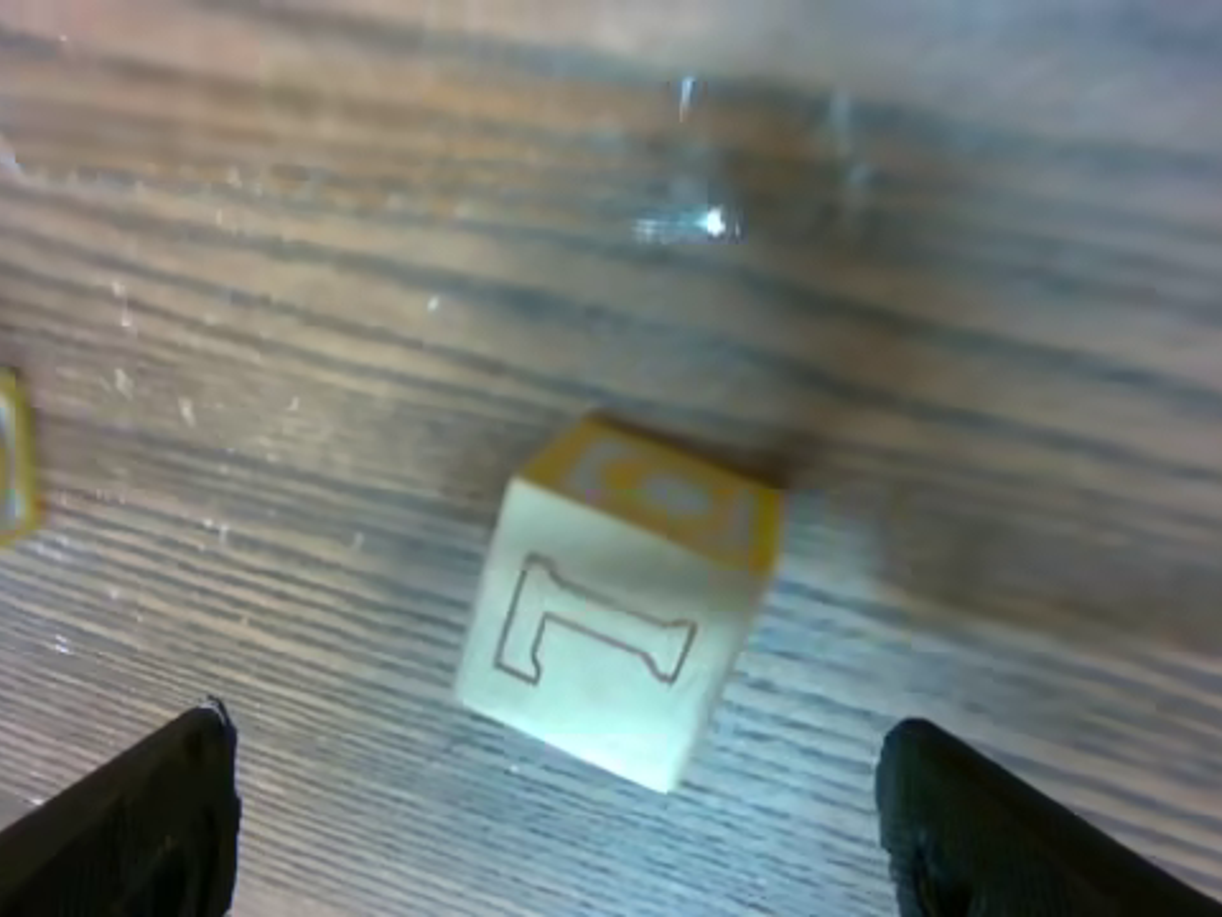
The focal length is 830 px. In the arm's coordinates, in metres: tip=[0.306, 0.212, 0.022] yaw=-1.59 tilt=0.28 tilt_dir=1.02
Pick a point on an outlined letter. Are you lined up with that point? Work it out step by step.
Outlined letter: pixel (625, 612)
Where the gripper would land: (581, 746)
Error right in the picture ≈ 0.005 m
Error up in the picture ≈ 0.018 m
Picture right, in the arm's axes = (cos(yaw), sin(yaw)) = (cos(-1.59), sin(-1.59)) = (-0.019, -1.000)
Picture up, in the arm's axes = (-sin(yaw), cos(yaw)) = (1.000, -0.019)
Move = error right * picture right + error up * picture up = 0.005 * (-0.019, -1.000) + 0.018 * (1.000, -0.019) = (0.018, -0.005) m
New position = tip + move = (0.306, 0.212) + (0.018, -0.005) = (0.324, 0.207) m
Distance to move = sqrt(0.018^2 + (-0.005)^2) = 0.019 m
Lined up (within 0.02 m)? 0.019 < 0.02, so yes
